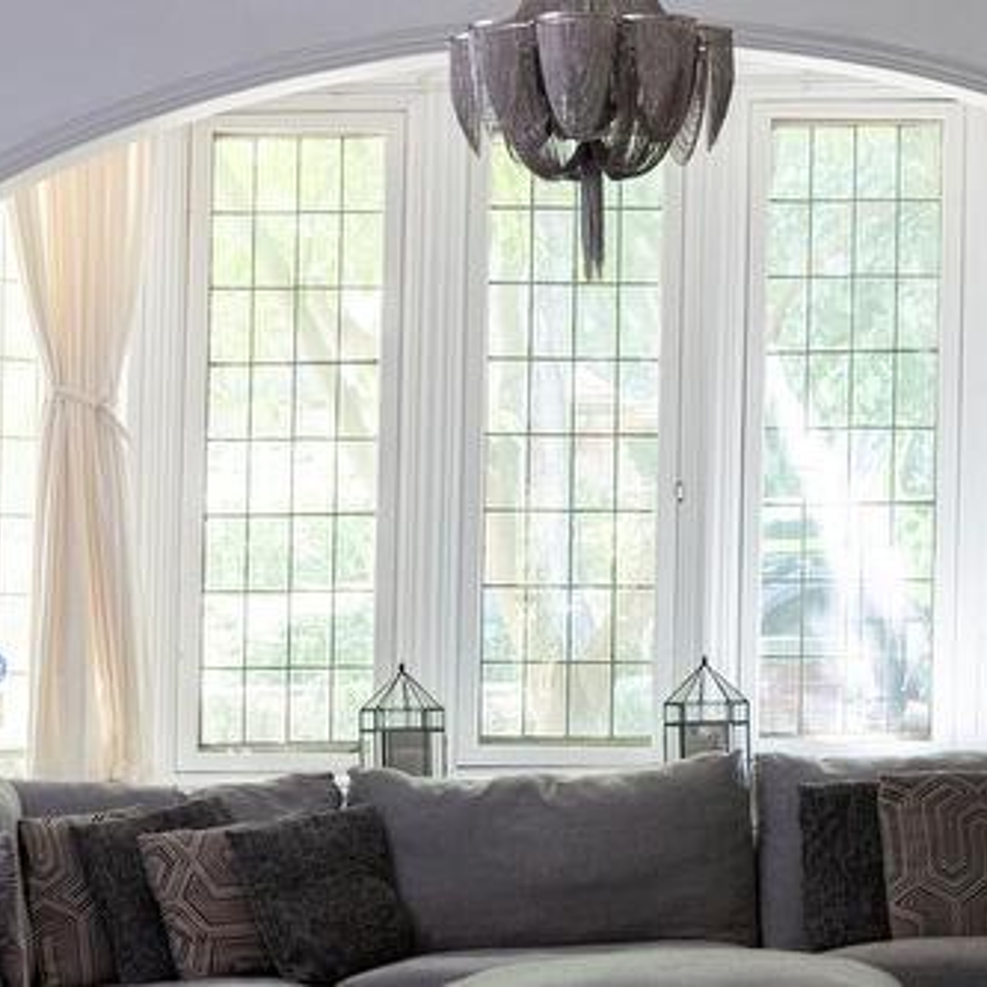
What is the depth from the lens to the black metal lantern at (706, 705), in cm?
762.9
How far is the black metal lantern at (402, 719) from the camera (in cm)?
761.3
